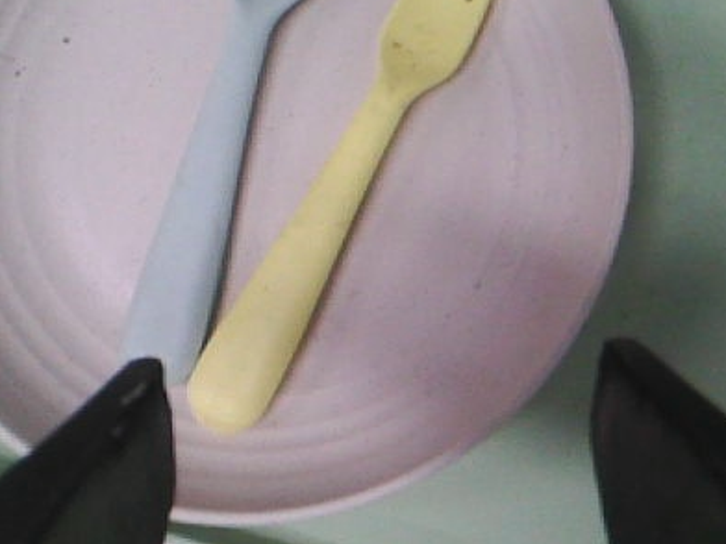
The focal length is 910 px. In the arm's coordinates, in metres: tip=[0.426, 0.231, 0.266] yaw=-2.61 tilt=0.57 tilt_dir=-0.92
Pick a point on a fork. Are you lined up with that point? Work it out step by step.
Fork: pixel (439, 13)
Going straight down, the gripper lands at: (434, 389)
Gap right in the picture ≈ 0.005 m
Gap up in the picture ≈ 0.106 m
Picture right, in the arm's axes = (cos(yaw), sin(yaw)) = (cos(-2.61), sin(-2.61)) = (-0.862, -0.507)
Picture up, in the arm's axes = (-sin(yaw), cos(yaw)) = (0.507, -0.862)
Move = gap right × picture right + gap up × picture up = 0.005 × (-0.862, -0.507) + 0.106 × (0.507, -0.862) = (0.049, -0.094) m
Goal = tip + move = (0.426, 0.231) + (0.049, -0.094) = (0.475, 0.137) m
Distance to move = √(0.049² + (-0.094)²) = 0.106 m
Lined up (within 0.02 m)? 0.106 ≥ 0.02, so no
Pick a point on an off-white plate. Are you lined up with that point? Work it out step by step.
Off-white plate: pixel (56, 52)
Going straight down, the gripper lands at: (434, 389)
Gap right in the picture ≈ -0.107 m
Gap up in the picture ≈ 0.098 m
Picture right, in the arm's axes = (cos(yaw), sin(yaw)) = (cos(-2.61), sin(-2.61)) = (-0.862, -0.507)
Picture up, in the arm's axes = (-sin(yaw), cos(yaw)) = (0.507, -0.862)
Move = gap right × picture right + gap up × picture up = -0.107 × (-0.862, -0.507) + 0.098 × (0.507, -0.862) = (0.142, -0.030) m
Goal = tip + move = (0.426, 0.231) + (0.142, -0.030) = (0.568, 0.201) m
Distance to move = √(0.142² + (-0.030)²) = 0.145 m
Lined up (within 0.02 m)? 0.145 ≥ 0.02, so no
